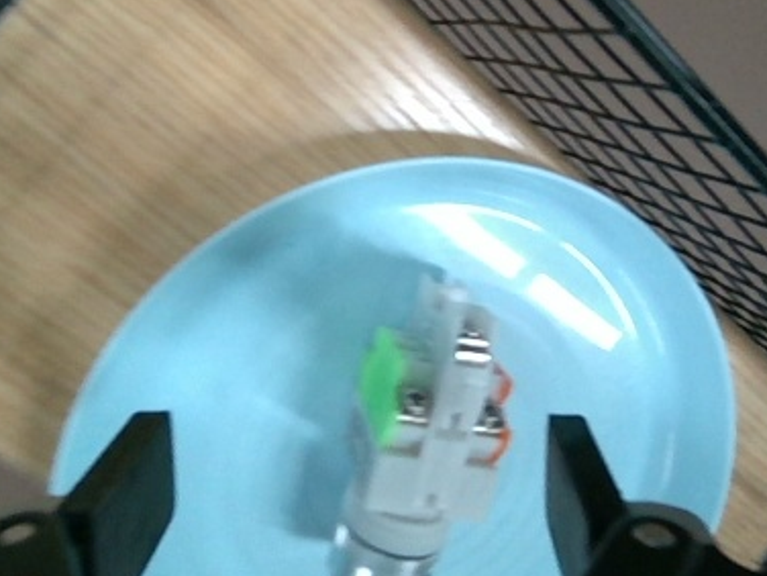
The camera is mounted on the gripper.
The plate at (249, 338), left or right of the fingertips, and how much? 2.9 centimetres to the left
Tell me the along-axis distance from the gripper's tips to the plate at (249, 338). About 3.4 centimetres
